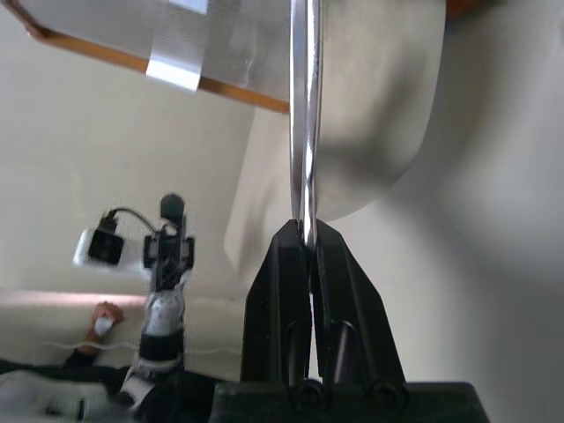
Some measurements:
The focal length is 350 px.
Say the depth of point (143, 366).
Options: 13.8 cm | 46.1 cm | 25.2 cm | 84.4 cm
46.1 cm
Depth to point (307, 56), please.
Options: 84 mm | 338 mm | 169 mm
84 mm
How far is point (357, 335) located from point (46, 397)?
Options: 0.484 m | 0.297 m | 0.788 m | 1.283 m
0.484 m
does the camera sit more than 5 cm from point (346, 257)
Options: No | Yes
Yes
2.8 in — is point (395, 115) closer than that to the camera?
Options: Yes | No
No
